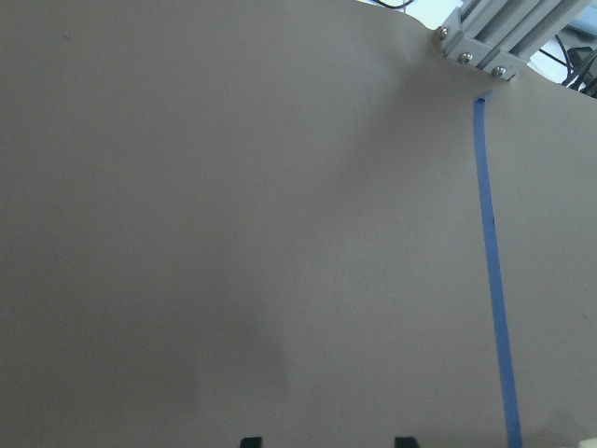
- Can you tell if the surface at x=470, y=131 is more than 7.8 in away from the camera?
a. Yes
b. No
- a. Yes
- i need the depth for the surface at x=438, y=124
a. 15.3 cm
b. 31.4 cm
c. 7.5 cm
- b. 31.4 cm
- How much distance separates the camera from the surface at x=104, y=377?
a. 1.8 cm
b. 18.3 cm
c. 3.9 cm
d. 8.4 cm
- b. 18.3 cm
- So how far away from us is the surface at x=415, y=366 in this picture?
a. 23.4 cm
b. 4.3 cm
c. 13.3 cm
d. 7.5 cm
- a. 23.4 cm
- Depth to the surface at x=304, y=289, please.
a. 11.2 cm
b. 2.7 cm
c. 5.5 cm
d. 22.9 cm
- d. 22.9 cm
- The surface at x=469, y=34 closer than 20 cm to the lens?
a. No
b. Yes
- a. No
